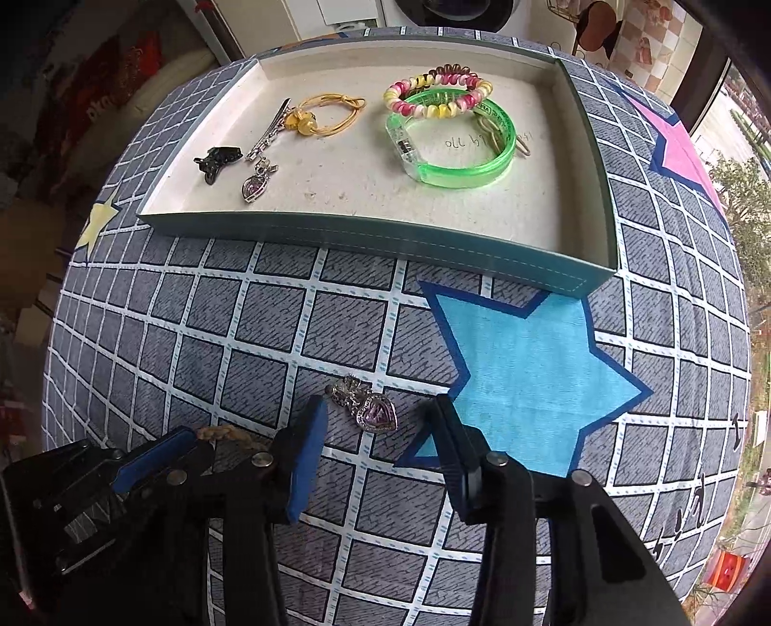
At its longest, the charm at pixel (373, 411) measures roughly 33 millimetres.
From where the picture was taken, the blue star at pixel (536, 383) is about 121 millimetres away.
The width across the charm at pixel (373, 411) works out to 15 millimetres.
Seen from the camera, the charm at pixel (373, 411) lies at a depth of 127 millimetres.
